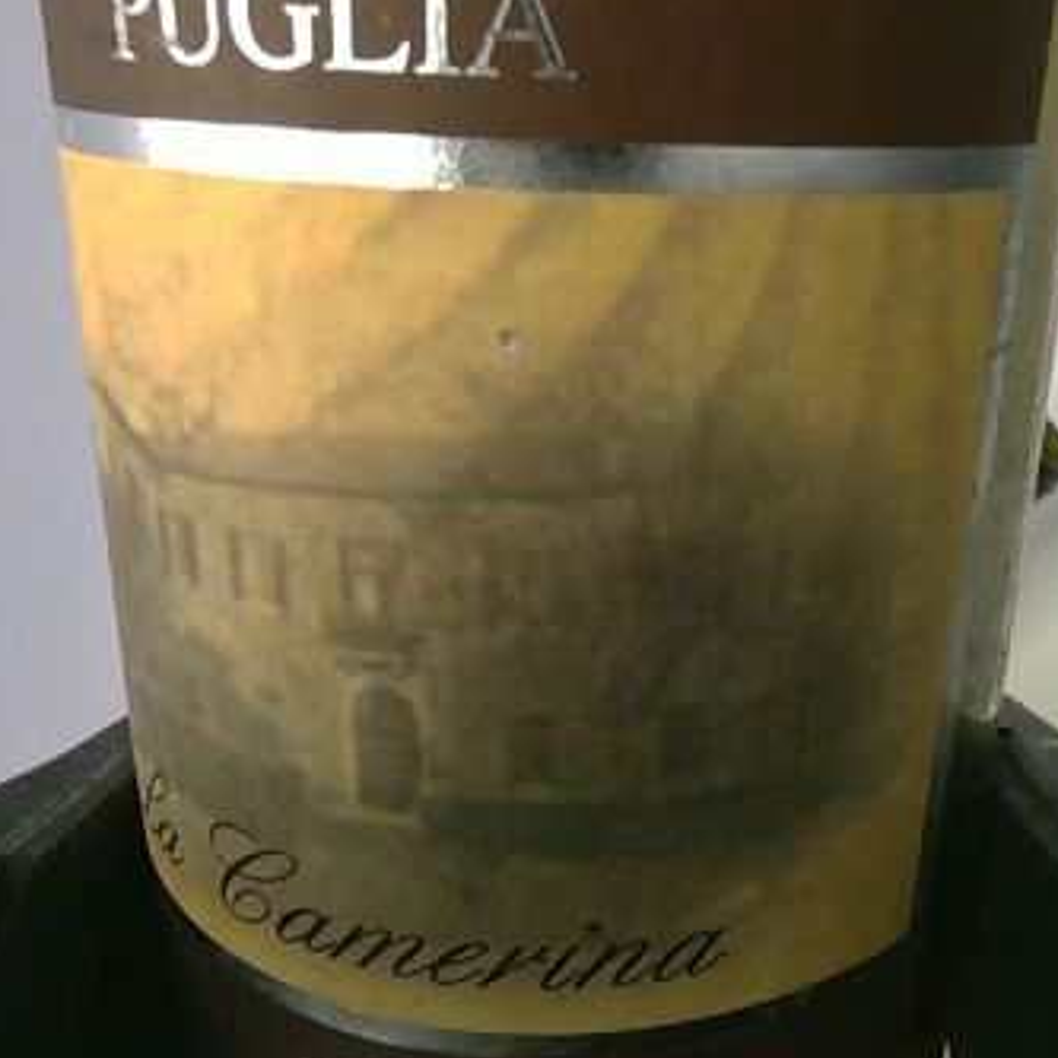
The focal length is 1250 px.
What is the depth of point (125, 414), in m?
0.079
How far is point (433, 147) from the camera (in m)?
0.064
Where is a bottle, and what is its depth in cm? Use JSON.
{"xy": [560, 189], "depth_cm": 6.5}
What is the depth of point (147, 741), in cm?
9.2
